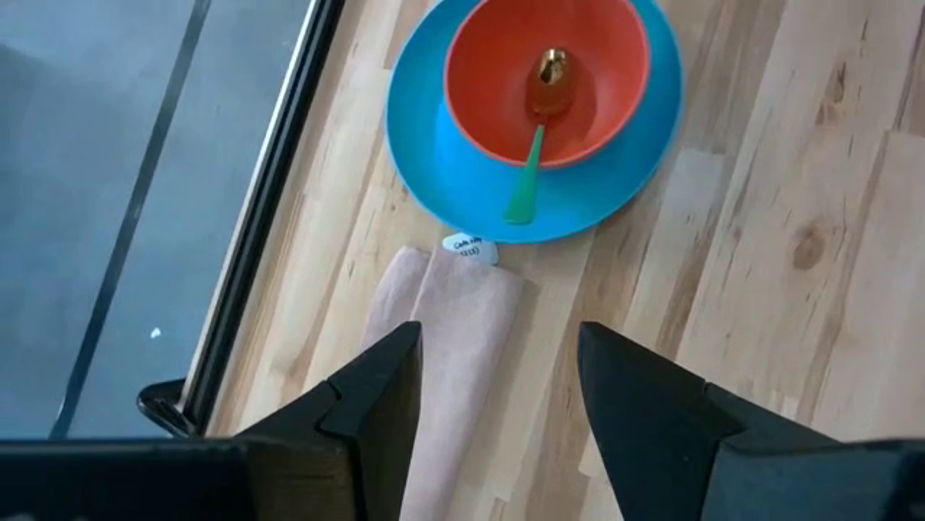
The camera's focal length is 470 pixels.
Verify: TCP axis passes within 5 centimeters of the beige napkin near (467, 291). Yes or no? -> No.
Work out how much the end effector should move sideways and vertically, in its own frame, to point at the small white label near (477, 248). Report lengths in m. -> Left 0.001 meters, down 0.075 meters.
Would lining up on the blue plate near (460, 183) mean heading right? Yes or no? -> No.
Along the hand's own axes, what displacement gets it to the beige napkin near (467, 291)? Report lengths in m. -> Left 0.010 meters, down 0.107 meters, forward 0.281 meters.
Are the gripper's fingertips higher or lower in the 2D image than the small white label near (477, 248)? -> Lower.
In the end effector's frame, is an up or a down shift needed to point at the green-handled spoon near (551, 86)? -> Up.
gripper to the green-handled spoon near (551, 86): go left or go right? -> Right.
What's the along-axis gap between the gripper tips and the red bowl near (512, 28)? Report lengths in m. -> 0.335 meters.
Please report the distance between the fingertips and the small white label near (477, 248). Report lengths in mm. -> 314 millimeters.
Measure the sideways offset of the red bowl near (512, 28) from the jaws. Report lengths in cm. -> Right 2.7 centimeters.
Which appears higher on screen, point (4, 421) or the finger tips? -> The finger tips.
